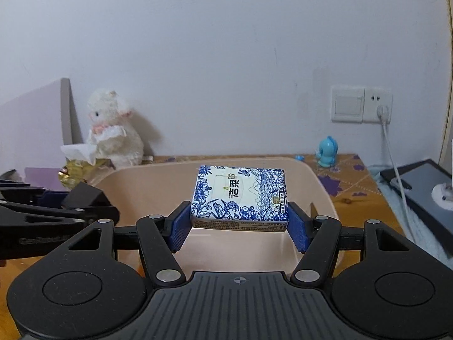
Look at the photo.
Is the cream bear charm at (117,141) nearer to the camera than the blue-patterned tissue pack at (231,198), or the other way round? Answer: The blue-patterned tissue pack
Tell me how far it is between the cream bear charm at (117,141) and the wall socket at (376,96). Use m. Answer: 0.656 m
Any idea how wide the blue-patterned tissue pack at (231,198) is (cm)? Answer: 5.5 cm
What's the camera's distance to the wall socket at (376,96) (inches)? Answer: 20.2 in
